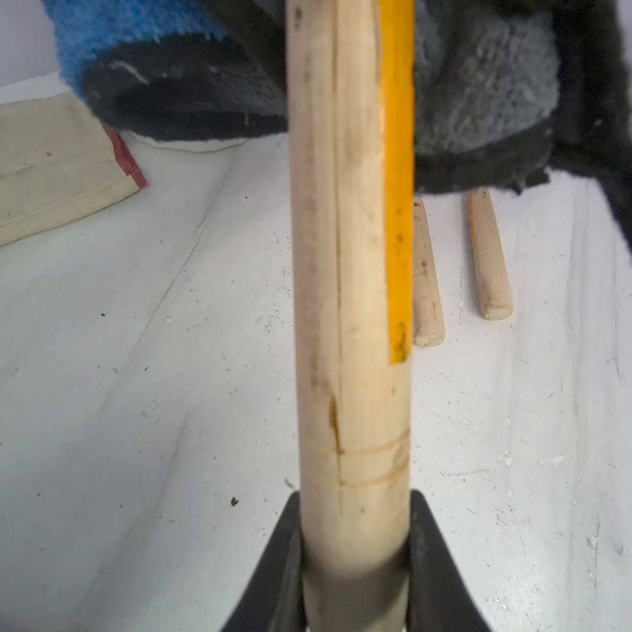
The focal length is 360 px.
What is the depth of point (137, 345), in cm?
23.3
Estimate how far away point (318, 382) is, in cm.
6.2
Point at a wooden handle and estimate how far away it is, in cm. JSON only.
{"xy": [349, 38], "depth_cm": 5.5}
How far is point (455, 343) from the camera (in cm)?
27.4
